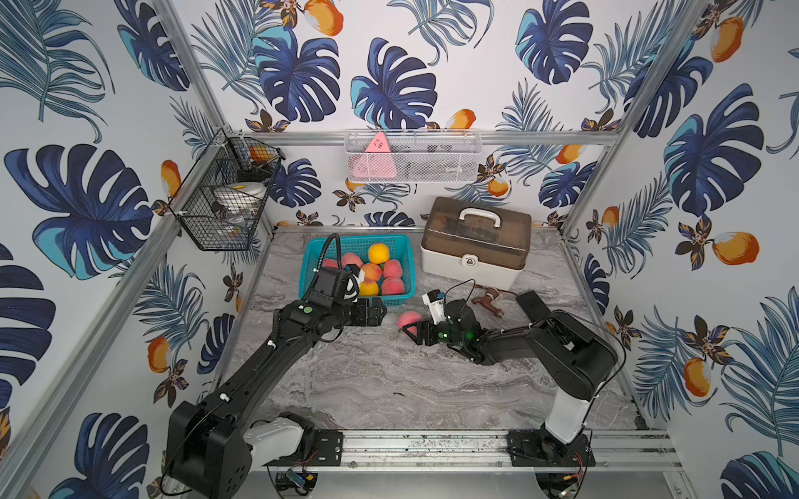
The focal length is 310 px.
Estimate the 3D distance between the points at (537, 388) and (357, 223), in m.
0.863
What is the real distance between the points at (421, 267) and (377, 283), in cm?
17.9
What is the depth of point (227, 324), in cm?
99.7
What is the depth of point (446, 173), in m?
0.915
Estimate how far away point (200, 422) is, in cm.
40.3
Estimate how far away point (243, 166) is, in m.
1.006
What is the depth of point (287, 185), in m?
1.122
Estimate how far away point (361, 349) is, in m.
0.926
